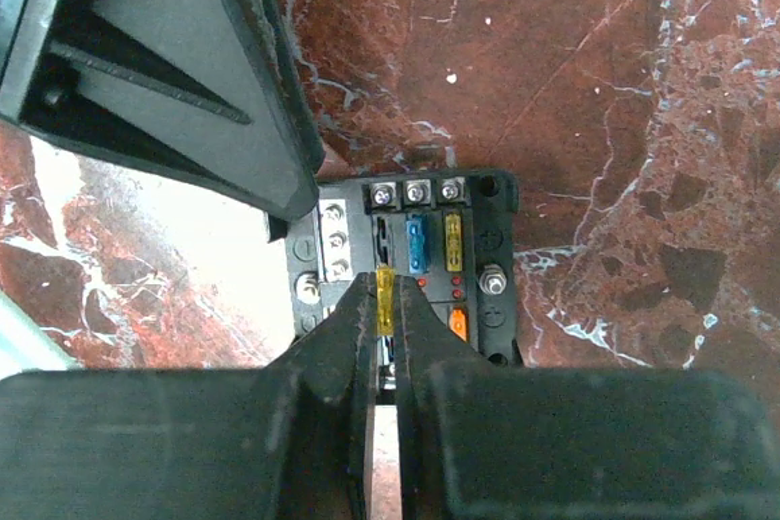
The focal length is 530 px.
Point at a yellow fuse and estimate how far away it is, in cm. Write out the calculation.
Location: (451, 220)
Endpoints: (453, 213), (453, 271)
Span in the image = 271 − 213 = 58 px
True span ≈ 2.0 cm
Distance = focal length × true span ÷ span in the image = 530 × 2.0 ÷ 58 = 18.3 cm
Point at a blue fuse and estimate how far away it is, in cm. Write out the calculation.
Location: (416, 224)
Endpoints: (415, 214), (419, 274)
Span in the image = √((419 − 415)² + (274 − 214)²) = 60 px
True span ≈ 2.1 cm
Distance = focal length × true span ÷ span in the image = 530 × 2.1 ÷ 60 = 18.6 cm
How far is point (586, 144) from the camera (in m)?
0.201
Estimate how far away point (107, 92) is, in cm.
13.2
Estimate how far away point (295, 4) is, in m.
0.203
